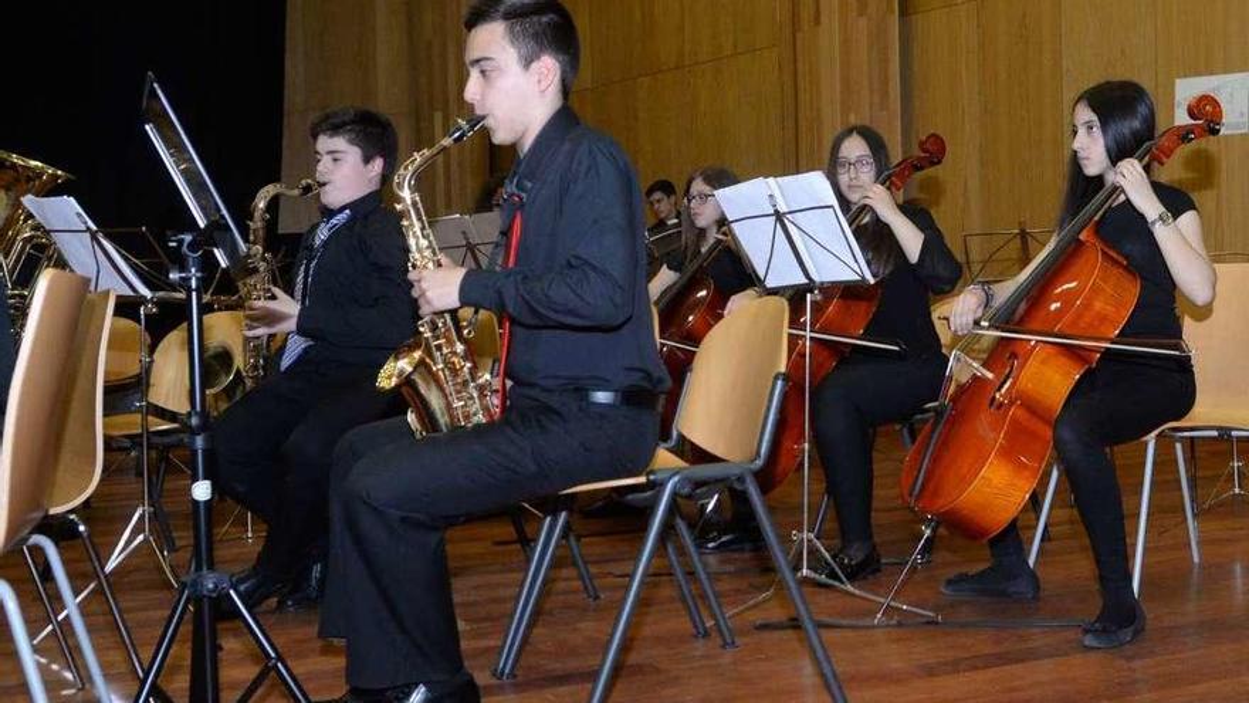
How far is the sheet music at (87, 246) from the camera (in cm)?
411.7
